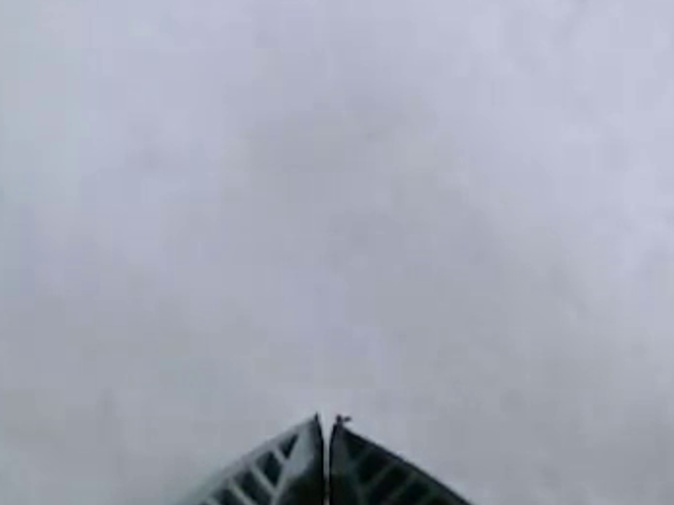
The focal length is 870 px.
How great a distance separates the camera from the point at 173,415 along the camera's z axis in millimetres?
145

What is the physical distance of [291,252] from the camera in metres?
0.148

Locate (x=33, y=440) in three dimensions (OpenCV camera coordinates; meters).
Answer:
(-0.049, 0.031, 0.144)

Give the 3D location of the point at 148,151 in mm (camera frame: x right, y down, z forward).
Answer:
(-32, -17, 150)

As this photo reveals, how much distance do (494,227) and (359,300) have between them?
26mm

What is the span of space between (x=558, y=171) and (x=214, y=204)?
5.9 cm

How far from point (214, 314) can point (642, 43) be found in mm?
87

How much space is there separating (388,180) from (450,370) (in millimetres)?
34

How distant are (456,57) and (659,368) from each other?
0.063 metres

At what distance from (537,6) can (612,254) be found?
0.045m

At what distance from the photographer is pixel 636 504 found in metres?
0.143

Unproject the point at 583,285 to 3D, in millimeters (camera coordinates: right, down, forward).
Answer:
(42, 6, 147)

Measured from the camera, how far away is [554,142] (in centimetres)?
14.9

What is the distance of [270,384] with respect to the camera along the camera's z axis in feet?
0.476

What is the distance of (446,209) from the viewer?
0.486 feet

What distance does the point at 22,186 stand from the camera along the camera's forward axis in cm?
14.9

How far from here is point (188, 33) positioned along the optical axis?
15.2cm

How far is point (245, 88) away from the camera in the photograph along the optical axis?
0.495 ft
